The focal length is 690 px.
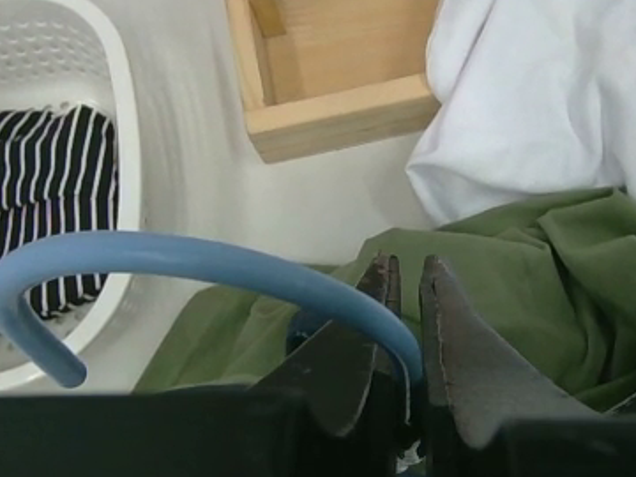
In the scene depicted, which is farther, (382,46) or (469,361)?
(382,46)

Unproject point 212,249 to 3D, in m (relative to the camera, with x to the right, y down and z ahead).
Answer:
(-0.012, 0.001, 0.082)

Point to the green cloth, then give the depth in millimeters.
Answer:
[596, 281], 346 millimeters

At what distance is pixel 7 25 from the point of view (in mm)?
452

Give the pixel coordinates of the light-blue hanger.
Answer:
(152,265)

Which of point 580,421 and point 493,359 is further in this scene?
point 493,359

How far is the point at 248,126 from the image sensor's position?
42.4cm

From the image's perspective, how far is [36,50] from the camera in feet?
1.547

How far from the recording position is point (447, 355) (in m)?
0.091

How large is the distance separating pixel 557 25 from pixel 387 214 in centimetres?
15.9

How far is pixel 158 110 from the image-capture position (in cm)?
49.5

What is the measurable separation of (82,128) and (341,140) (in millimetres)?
163

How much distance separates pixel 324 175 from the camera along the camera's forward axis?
1.522 feet

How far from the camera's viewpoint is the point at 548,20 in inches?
15.34

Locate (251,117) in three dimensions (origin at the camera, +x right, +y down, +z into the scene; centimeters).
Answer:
(-3.9, -7.4, 42.5)

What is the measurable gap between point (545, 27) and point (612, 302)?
0.166 meters

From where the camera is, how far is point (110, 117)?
0.483 meters

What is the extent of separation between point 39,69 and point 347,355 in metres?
0.460

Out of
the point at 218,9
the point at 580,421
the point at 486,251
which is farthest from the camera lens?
the point at 218,9
